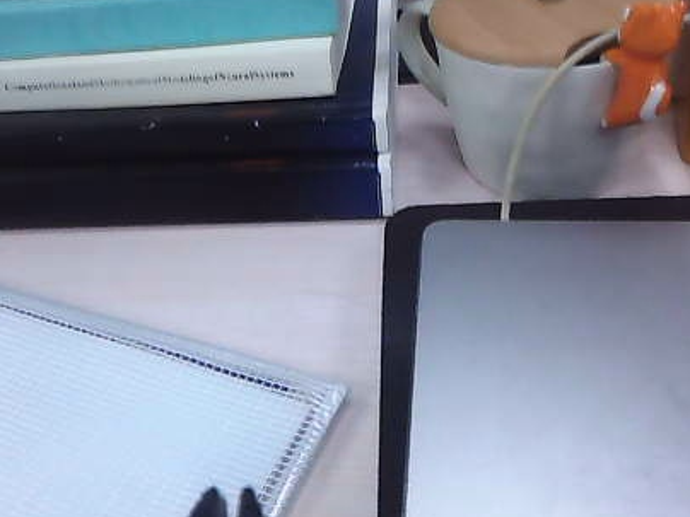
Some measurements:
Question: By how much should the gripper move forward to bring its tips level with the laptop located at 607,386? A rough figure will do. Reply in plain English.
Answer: 11 cm along the approach axis.

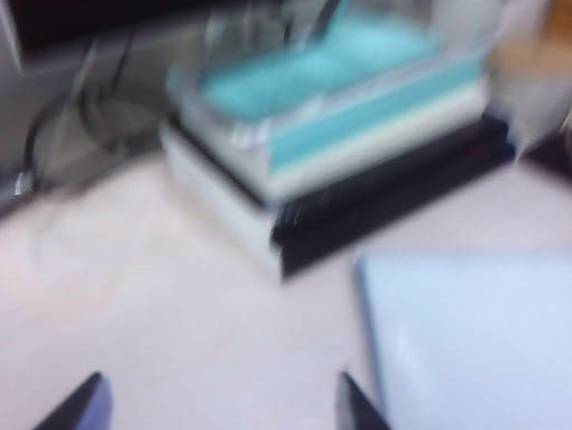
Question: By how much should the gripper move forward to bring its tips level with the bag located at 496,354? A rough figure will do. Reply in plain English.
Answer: 18 cm along the approach axis.

